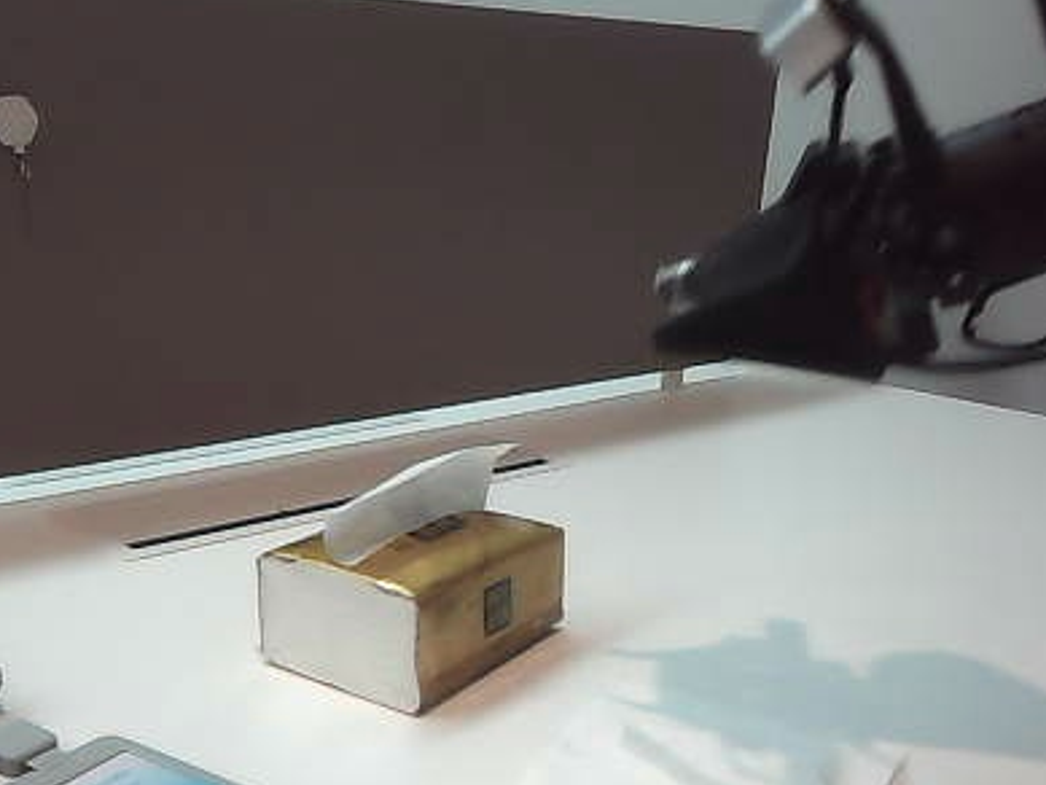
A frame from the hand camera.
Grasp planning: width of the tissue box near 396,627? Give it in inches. 3.4 inches
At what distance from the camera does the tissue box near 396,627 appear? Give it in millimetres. 553 millimetres
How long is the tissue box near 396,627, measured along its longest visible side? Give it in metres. 0.161 metres
